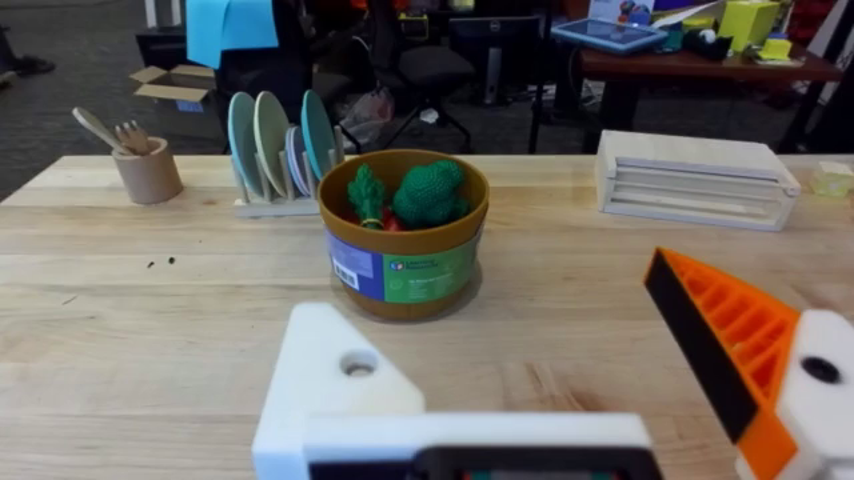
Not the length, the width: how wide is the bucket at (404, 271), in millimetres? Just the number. 119
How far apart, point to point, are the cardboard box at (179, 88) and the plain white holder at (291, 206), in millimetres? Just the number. 2570
